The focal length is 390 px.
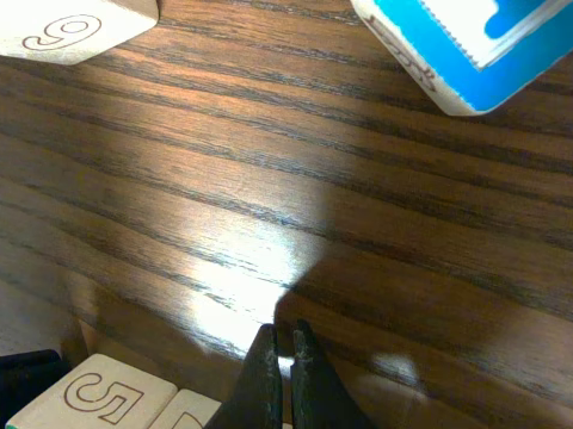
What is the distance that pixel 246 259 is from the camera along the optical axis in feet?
0.32

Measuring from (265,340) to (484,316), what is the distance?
0.05m

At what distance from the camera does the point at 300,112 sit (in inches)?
3.36

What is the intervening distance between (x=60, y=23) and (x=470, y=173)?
8.6 centimetres

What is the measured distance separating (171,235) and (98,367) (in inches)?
1.92

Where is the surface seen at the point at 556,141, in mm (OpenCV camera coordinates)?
(51, -14, 74)

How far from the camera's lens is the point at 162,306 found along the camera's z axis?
0.11 metres

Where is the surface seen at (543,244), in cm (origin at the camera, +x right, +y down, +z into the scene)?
(5.1, 0.6, 7.8)

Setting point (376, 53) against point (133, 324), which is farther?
point (133, 324)

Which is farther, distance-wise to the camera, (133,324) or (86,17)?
(133,324)

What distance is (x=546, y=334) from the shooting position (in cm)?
8.2

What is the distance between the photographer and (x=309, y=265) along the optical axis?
3.65 inches

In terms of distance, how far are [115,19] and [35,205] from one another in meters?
0.06

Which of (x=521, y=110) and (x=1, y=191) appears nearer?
(x=521, y=110)

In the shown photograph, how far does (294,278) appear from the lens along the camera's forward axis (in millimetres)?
95

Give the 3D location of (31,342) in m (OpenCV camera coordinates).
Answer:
(-0.085, 0.043, 0.126)

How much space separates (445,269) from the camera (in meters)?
0.09

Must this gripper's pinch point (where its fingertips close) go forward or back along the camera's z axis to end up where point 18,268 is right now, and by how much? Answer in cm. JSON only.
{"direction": "forward", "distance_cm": 2.5}

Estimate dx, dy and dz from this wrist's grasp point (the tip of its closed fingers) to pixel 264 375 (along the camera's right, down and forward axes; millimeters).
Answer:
(-1, -6, -27)

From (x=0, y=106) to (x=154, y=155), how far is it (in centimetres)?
5.1

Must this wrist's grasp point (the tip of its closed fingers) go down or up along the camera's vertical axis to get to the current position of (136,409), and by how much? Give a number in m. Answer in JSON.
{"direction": "down", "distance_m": 0.017}

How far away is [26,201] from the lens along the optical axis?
0.368ft

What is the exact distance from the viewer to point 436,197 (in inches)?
3.21

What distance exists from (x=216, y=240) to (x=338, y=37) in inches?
2.15

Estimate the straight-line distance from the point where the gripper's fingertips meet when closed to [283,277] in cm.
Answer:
1.9
